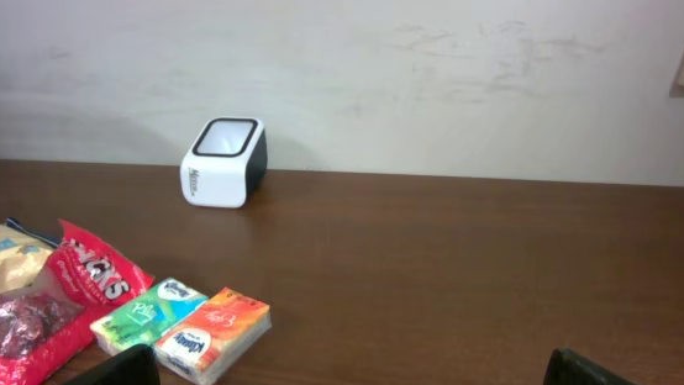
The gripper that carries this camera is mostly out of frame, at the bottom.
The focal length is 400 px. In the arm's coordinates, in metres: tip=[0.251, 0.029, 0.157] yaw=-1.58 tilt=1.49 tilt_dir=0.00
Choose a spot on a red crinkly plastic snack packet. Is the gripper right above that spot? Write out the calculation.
Red crinkly plastic snack packet: pixel (22, 327)
Going straight down, the gripper lands: below the picture
Offset right in the picture ≈ -0.240 m
Offset up in the picture ≈ 0.144 m
Picture right, in the arm's axes = (cos(yaw), sin(yaw)) = (cos(-1.58), sin(-1.58)) = (-0.009, -1.000)
Picture up, in the arm's axes = (-sin(yaw), cos(yaw)) = (1.000, -0.009)
Move = offset right × picture right + offset up × picture up = -0.240 × (-0.009, -1.000) + 0.144 × (1.000, -0.009) = (0.146, 0.239) m
Target = tip + move = (0.251, 0.029) + (0.146, 0.239) = (0.397, 0.268) m
Distance to move = √(0.146² + 0.239²) = 0.280 m
Lined up (within 0.02 m)? 0.280 ≥ 0.02, so no
